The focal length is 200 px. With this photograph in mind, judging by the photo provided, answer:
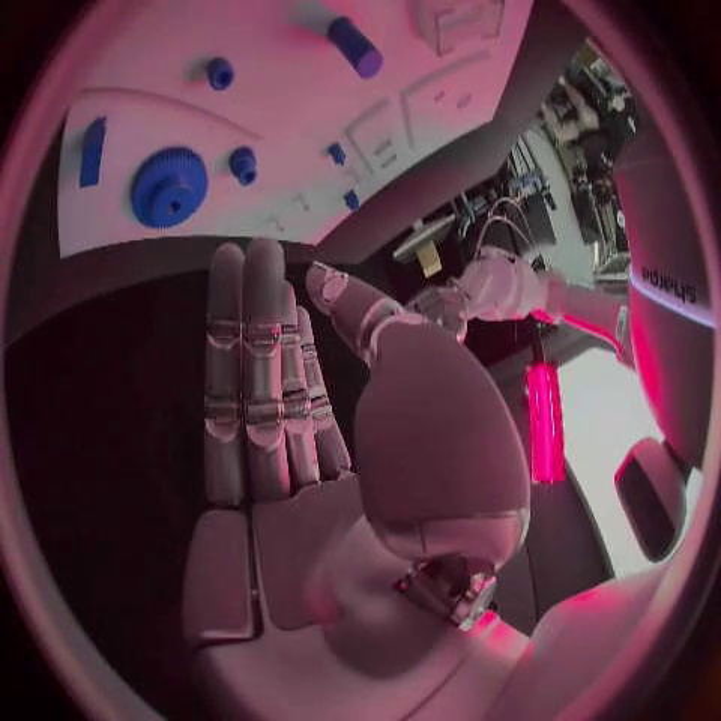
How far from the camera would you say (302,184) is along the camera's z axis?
7.76 inches

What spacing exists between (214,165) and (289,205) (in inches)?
4.71

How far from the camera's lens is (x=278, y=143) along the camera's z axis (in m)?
0.127

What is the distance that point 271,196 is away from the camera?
18.4 cm

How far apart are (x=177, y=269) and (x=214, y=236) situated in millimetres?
57

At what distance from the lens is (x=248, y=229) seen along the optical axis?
20.8 cm

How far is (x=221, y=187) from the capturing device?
0.427 ft

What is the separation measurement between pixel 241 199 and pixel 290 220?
98 millimetres

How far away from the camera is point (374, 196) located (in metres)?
0.316

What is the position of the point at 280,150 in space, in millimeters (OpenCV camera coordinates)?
(-66, -149, 136)

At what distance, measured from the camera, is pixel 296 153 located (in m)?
0.151

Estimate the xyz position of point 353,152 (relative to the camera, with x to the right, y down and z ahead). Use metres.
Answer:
(-0.001, -0.192, 0.187)

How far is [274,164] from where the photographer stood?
0.147m

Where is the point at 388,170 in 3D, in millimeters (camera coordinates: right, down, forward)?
(50, -228, 250)

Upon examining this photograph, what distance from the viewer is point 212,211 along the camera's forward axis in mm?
146
